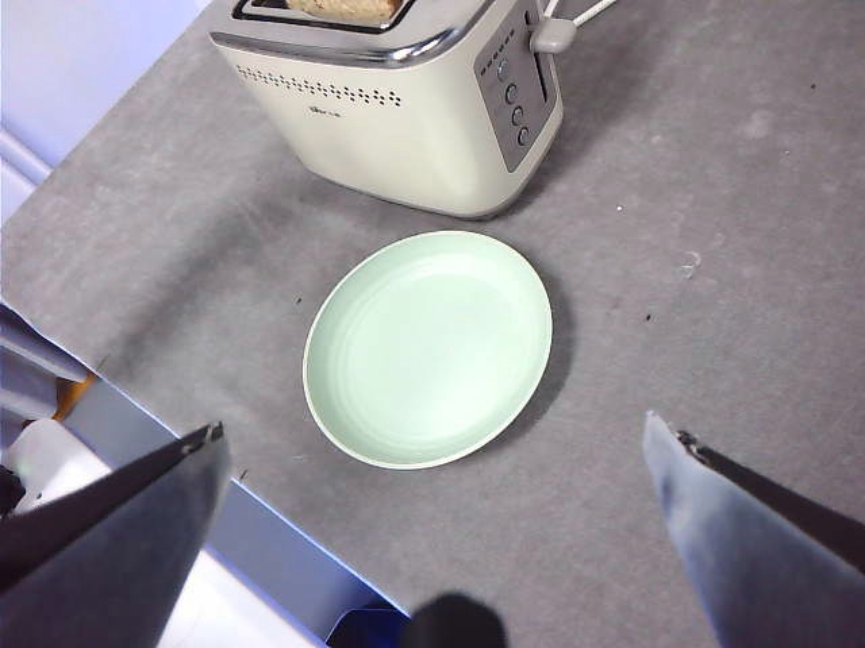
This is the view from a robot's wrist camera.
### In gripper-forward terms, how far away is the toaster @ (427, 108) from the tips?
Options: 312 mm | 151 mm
312 mm

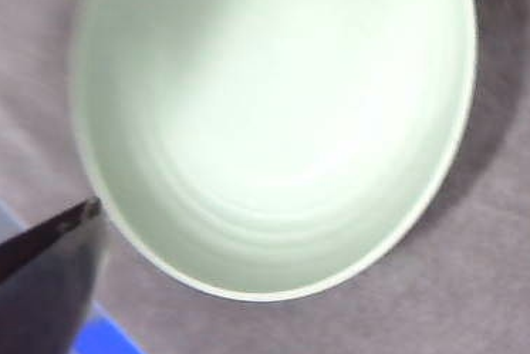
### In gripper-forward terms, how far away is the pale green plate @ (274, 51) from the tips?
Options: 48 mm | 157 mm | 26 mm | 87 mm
157 mm

